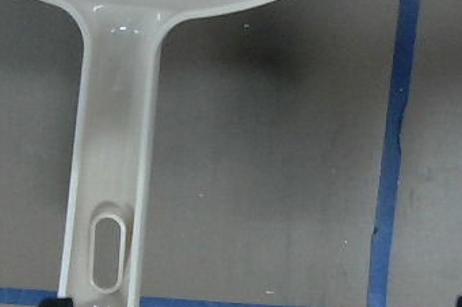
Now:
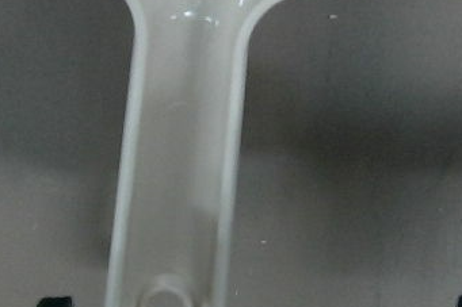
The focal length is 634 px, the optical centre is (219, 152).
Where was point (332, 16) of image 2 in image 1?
[246, 26]
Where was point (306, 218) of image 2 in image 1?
[232, 177]
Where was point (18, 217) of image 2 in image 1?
[18, 176]
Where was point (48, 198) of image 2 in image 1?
[40, 162]
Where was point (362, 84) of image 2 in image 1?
[270, 76]
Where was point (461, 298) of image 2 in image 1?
on the gripper
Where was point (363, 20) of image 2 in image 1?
[269, 29]
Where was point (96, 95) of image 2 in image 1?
[74, 86]
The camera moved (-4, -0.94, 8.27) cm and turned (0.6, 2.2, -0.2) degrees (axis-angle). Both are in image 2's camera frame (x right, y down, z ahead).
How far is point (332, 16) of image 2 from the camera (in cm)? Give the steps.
Same point in image 1: (246, 26)
Lens distortion: small
Without the rotation = (246, 26) rotated by (-0.6, -2.2, 0.2) degrees = (222, 33)
Disparity in x = 222 - 332 = -110 px
Pixels from centre = 222 - 219 = 3 px
Depth = (focal length * move right - pixels from centre * move ahead) / disparity = (634 * (-4) - 3 * 8.27) / (-110) = (-2536 - 24.81) / (-110) = -2560.81 / (-110) = 23.3 cm
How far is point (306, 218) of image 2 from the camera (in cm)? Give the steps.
Same point in image 1: (232, 177)
Lens distortion: small
Without the rotation = (232, 177) rotated by (-0.6, -2.2, 0.2) degrees = (208, 184)
Disparity in x = 208 - 306 = -98 px
Pixels from centre = 208 - 219 = -11 px
Depth = (focal length * move right - pixels from centre * move ahead) / disparity = (634 * (-4) - (-11) * 8.27) / (-98) = (-2536 - (-90.97)) / (-98) = -2445.03 / (-98) = 24.9 cm
